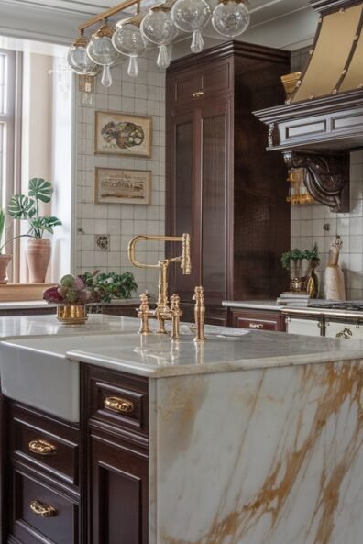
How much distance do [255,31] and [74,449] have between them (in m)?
4.44

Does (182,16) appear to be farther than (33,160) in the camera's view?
No

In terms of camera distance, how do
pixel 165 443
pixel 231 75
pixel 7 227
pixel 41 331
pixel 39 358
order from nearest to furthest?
pixel 165 443 < pixel 39 358 < pixel 41 331 < pixel 231 75 < pixel 7 227

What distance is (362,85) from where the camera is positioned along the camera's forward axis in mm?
4339

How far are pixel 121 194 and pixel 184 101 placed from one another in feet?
2.95

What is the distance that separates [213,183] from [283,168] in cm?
54

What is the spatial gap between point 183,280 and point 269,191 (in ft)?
3.26

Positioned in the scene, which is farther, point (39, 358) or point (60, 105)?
point (60, 105)

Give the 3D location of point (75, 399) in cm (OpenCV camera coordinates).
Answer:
(-33, 40, 246)

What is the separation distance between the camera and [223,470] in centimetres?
218

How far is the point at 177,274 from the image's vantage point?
20.8 ft

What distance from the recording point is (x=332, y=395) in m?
2.40

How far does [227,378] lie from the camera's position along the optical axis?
7.17 ft

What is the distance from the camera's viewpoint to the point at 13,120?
6.82 metres

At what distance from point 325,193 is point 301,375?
122 inches

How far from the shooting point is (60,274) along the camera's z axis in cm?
654

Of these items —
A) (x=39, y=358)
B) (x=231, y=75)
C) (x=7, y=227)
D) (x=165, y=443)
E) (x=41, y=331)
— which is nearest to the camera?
(x=165, y=443)

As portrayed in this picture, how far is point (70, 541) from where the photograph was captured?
99.3 inches

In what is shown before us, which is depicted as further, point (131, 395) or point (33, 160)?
point (33, 160)

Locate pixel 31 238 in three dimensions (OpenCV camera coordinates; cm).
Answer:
(-123, -27, 650)

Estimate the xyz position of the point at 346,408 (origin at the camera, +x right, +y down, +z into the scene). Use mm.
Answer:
(508, 422, 2438)

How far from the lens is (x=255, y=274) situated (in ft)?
18.9

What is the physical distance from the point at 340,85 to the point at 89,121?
246cm
